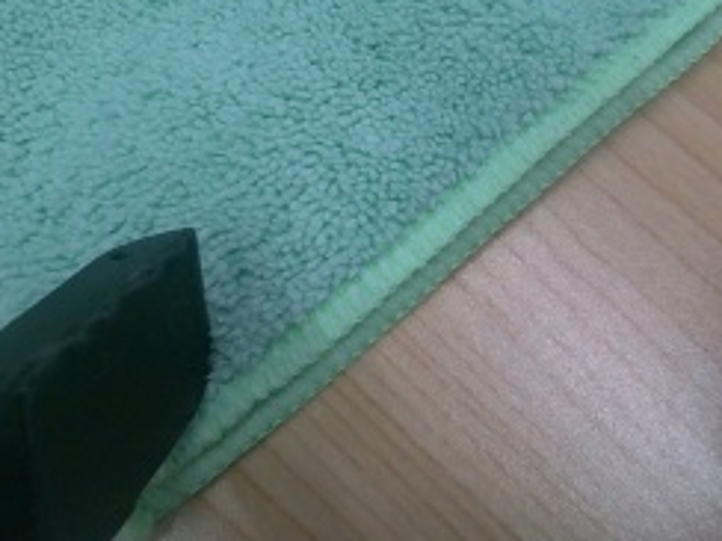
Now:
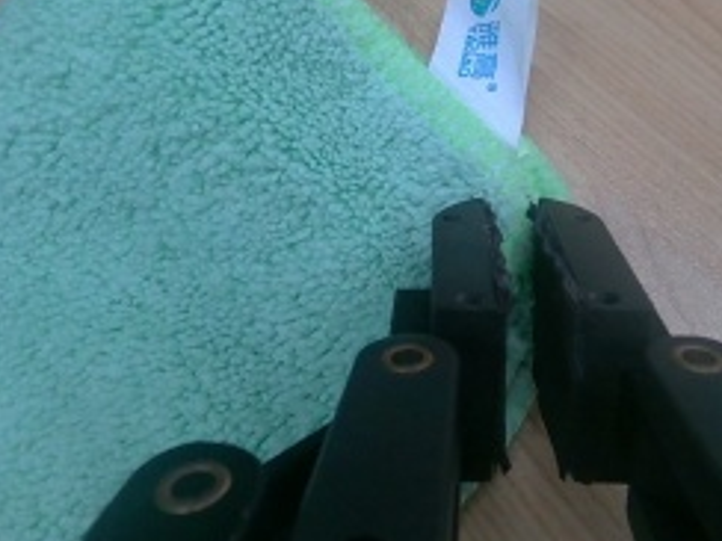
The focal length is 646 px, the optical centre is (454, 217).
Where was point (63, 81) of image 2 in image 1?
out of view
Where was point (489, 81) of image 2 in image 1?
out of view
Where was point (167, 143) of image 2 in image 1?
out of view
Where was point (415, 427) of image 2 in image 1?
on the gripper
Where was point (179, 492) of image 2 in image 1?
on the gripper
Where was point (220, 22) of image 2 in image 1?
out of view
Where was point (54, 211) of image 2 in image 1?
out of view
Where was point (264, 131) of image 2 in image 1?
out of view
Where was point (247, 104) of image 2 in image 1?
out of view
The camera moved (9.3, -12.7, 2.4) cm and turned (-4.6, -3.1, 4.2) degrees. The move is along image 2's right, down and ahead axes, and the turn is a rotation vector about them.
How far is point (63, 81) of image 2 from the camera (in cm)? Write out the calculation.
In image 1: out of view, so can't triangulate
Depth by eye ~ 9.8 cm
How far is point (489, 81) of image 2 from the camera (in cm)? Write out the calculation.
In image 1: out of view, so can't triangulate
Depth by eye ~ 10.5 cm
